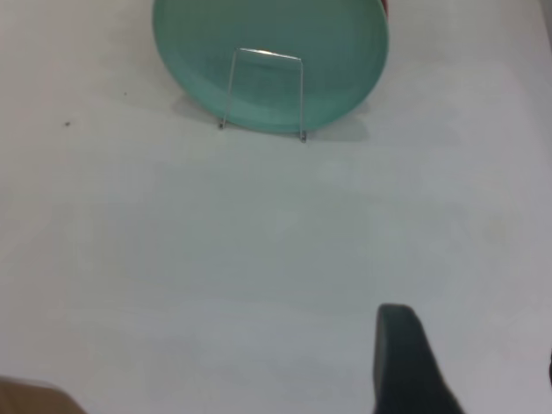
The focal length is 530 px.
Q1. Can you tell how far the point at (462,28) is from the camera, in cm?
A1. 65.3 cm

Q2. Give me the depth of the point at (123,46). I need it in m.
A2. 0.594 m

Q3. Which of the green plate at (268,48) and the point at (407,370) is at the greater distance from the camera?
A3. the green plate at (268,48)

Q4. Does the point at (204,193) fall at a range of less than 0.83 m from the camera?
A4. yep

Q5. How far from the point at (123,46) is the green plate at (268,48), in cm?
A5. 17.3 cm

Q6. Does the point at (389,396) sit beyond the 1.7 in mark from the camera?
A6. yep

